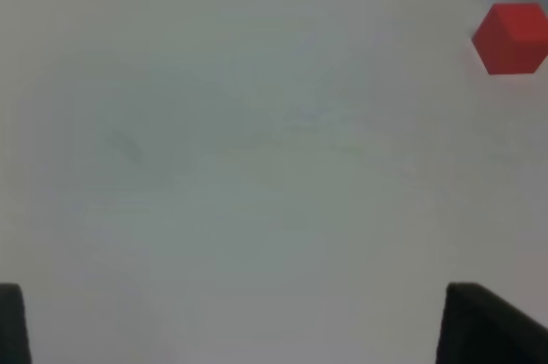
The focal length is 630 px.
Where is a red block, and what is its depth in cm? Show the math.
Location: (510, 39)
Edge pixels: (510, 3), (510, 73)
Apparent size = 73 - 3 = 70 px
Physical size ≈ 5.4 cm
Distance from the camera = focal length · physical size / apparent size = 630 · 5.4 / 70 = 48.6 cm
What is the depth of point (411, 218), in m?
0.408
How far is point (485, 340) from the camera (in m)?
0.099
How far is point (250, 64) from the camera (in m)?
0.473
